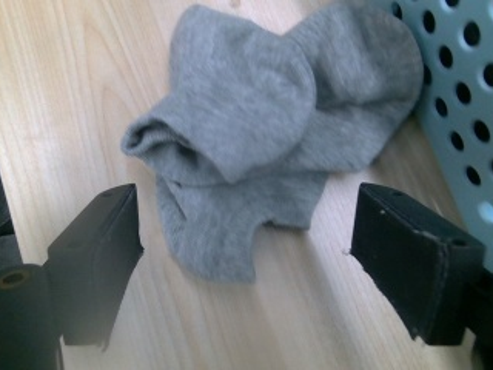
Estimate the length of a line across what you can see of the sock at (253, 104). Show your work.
Actual size ≈ 10.4 cm
Endpoints: (176, 27), (326, 177)
Size in pixels = √((326 - 176)² + (177 - 27)²) = 212 px
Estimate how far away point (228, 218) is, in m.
0.138
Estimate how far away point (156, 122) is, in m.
0.140
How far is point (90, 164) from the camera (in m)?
0.174
